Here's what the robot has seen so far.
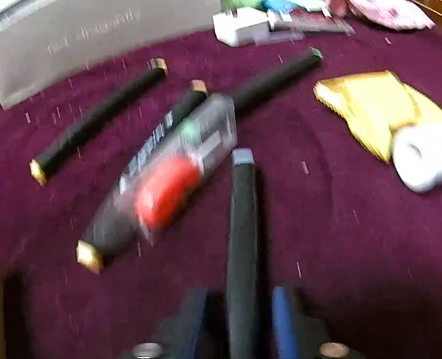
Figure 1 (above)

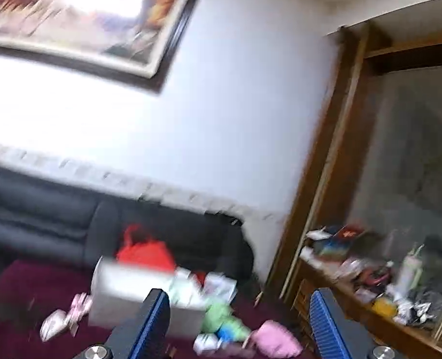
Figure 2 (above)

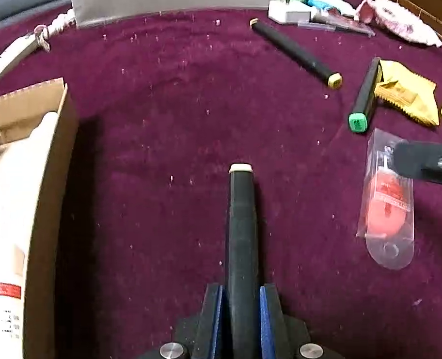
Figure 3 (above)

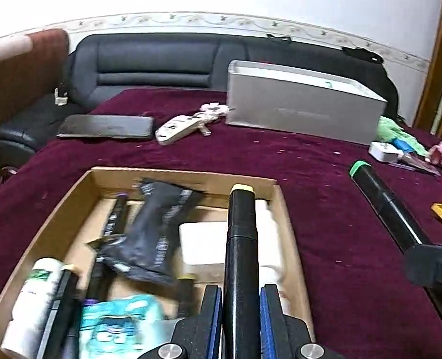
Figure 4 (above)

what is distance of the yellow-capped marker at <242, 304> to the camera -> 4.2 inches
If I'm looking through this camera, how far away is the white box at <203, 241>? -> 9.1 inches
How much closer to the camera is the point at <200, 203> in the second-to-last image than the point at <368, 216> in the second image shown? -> 54.1 inches
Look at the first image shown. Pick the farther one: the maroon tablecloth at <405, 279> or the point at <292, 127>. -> the point at <292, 127>
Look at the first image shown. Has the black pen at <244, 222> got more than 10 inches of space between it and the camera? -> no
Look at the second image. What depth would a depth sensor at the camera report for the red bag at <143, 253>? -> 55.8 inches
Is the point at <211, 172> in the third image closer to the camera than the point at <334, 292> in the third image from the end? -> yes
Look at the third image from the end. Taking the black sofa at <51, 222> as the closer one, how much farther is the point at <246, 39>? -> 18.9 inches
